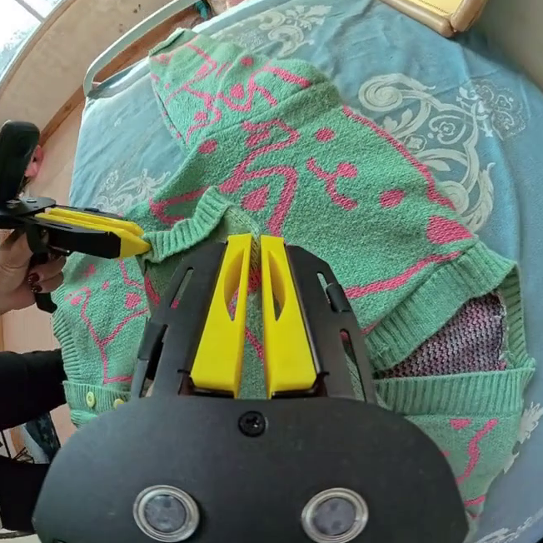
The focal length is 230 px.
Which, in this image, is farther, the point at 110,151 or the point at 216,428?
the point at 110,151

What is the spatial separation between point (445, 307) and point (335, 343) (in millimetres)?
166

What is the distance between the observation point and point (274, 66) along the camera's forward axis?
0.230m

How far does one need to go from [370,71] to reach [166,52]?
450 millimetres

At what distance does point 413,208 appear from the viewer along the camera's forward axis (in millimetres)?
175

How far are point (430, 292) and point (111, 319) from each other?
14.54 inches

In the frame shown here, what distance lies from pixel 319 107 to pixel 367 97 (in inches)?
3.01

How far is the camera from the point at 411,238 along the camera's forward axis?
0.182 metres

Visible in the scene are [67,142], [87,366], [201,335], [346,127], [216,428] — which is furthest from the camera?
[67,142]

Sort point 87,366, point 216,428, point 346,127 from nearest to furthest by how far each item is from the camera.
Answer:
point 216,428 → point 346,127 → point 87,366

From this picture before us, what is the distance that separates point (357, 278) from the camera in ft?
0.639

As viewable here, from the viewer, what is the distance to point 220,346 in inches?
2.74

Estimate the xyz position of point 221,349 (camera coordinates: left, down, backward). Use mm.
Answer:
(15, 24, -69)

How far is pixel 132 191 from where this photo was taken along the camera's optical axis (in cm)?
31.2

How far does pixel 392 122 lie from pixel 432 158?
6.3 cm

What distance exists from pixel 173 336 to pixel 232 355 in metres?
0.020

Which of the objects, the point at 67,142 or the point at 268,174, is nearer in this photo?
the point at 268,174

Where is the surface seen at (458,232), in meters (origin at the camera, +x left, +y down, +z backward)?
(-0.159, -0.027, -0.159)

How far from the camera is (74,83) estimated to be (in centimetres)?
149.0

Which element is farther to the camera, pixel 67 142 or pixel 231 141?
pixel 67 142

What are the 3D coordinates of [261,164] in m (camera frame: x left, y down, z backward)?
(0.010, -0.112, -0.228)

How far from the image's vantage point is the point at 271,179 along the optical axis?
225 millimetres

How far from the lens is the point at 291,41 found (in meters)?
0.266
